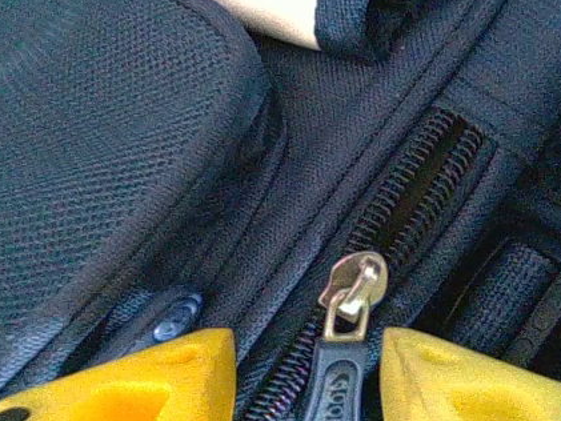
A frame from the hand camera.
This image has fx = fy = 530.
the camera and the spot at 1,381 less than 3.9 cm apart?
Nope
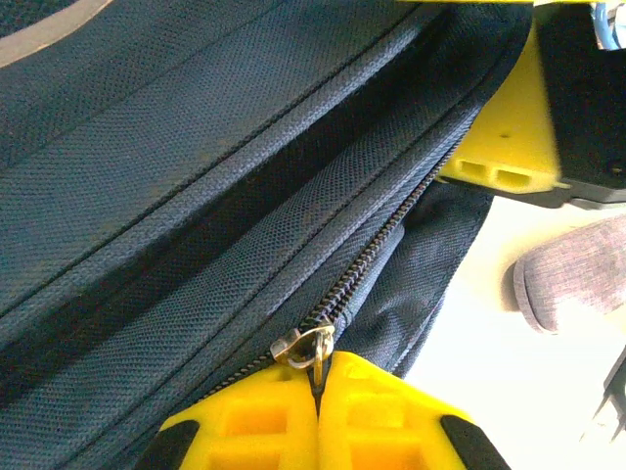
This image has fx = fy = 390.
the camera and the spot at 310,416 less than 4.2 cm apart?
Nope
